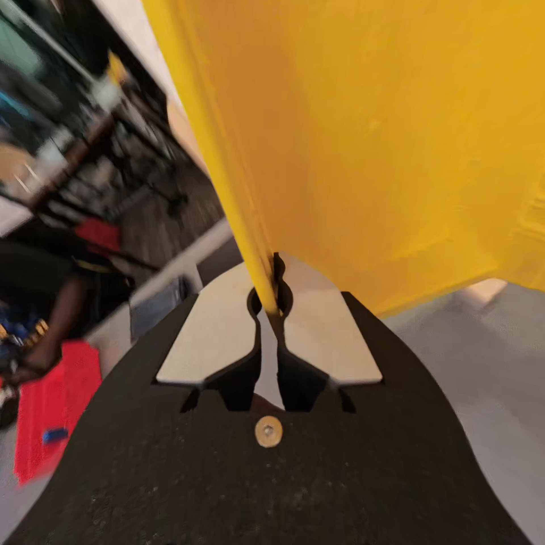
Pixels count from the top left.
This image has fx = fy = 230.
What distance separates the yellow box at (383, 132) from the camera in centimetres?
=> Approx. 15 centimeters.
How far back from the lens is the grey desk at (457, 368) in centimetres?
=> Approx. 32 centimeters.
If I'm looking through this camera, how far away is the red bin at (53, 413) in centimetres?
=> Approx. 70 centimeters.
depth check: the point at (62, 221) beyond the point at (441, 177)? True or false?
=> True.
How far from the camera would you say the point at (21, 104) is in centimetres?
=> Approx. 122 centimeters.
